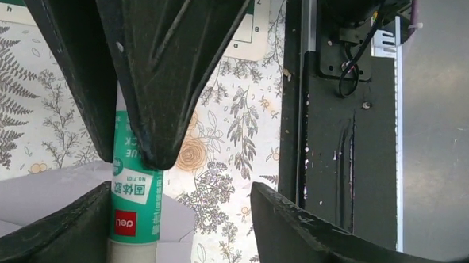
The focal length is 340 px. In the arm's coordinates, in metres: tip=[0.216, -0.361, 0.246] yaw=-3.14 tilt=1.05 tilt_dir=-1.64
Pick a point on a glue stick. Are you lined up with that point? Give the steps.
Glue stick: pixel (137, 181)
Going straight down, the gripper lands at: (156, 200)
Error right in the image ~ -0.019 m
Error up in the image ~ 0.001 m
Image right, in the arm's axes = (cos(yaw), sin(yaw)) = (cos(-3.14), sin(-3.14)) = (-1.000, -0.002)
Image up, in the arm's axes = (-sin(yaw), cos(yaw)) = (0.002, -1.000)
Move = error right * image right + error up * image up = -0.019 * (-1.000, -0.002) + 0.001 * (0.002, -1.000) = (0.019, -0.001) m
Goal = tip + move = (0.216, -0.361) + (0.019, -0.001) = (0.235, -0.362) m
Distance to move = sqrt(0.019**2 + (-0.001)**2) = 0.019 m
Lined up (within 0.02 m)? 0.019 < 0.02, so yes
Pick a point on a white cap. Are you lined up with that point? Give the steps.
White cap: pixel (130, 257)
Going straight down, the gripper lands at: (156, 200)
Error right in the image ~ -0.021 m
Error up in the image ~ -0.026 m
Image right, in the arm's axes = (cos(yaw), sin(yaw)) = (cos(-3.14), sin(-3.14)) = (-1.000, -0.002)
Image up, in the arm's axes = (-sin(yaw), cos(yaw)) = (0.002, -1.000)
Move = error right * image right + error up * image up = -0.021 * (-1.000, -0.002) + (-0.026) * (0.002, -1.000) = (0.021, 0.026) m
Goal = tip + move = (0.216, -0.361) + (0.021, 0.026) = (0.237, -0.335) m
Distance to move = sqrt(0.021**2 + 0.026**2) = 0.033 m
Lined up (within 0.02 m)? 0.033 >= 0.02, so no
